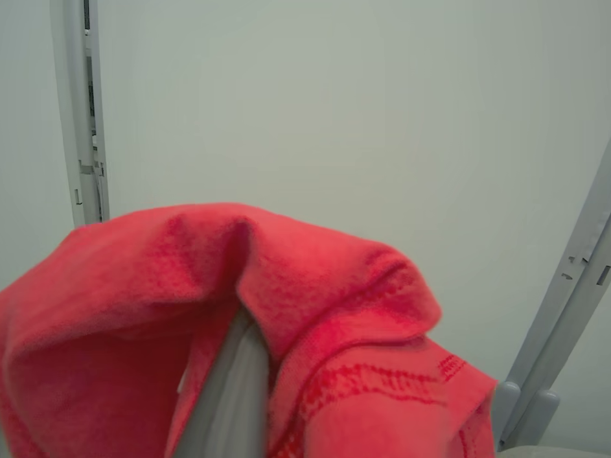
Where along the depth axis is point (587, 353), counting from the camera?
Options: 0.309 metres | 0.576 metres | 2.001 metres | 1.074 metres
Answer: 0.576 metres
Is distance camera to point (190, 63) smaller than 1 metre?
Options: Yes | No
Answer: Yes
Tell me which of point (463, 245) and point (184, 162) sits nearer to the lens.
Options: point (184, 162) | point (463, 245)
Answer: point (463, 245)
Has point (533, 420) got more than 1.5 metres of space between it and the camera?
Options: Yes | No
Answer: No
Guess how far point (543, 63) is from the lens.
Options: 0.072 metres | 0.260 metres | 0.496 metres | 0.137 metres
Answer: 0.496 metres
